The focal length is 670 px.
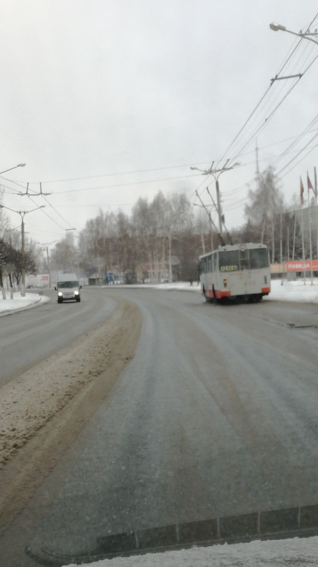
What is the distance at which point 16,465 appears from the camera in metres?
5.31

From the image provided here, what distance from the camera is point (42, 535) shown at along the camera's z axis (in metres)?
3.73

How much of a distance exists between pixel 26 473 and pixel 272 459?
6.29 feet

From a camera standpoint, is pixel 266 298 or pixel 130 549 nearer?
pixel 130 549

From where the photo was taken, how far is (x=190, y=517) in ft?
12.8

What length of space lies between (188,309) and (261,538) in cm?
2481

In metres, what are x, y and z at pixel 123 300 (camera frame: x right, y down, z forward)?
(-2.22, 1.15, 42.77)

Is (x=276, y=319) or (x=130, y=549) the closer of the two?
(x=130, y=549)

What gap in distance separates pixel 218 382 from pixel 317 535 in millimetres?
5404

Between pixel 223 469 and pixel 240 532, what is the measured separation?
1.33 meters

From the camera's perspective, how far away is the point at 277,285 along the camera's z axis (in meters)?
50.8

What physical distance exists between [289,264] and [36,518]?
205 feet

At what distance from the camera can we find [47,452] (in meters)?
5.66

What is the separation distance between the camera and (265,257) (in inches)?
1192

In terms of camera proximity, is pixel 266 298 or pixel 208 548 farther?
pixel 266 298

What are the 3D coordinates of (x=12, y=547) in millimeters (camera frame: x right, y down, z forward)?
(-805, 1451, 3552)

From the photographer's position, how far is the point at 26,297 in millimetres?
63874

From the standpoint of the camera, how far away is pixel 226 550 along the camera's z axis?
116 inches

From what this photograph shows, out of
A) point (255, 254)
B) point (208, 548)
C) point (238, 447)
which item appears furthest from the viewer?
point (255, 254)

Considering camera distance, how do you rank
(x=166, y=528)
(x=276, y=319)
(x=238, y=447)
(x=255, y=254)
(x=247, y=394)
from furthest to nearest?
(x=255, y=254) > (x=276, y=319) > (x=247, y=394) > (x=238, y=447) > (x=166, y=528)

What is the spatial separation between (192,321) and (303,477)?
16.3 metres

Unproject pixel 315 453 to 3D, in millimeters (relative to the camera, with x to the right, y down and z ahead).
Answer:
(1241, 1345, 5253)

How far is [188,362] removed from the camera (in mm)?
10927
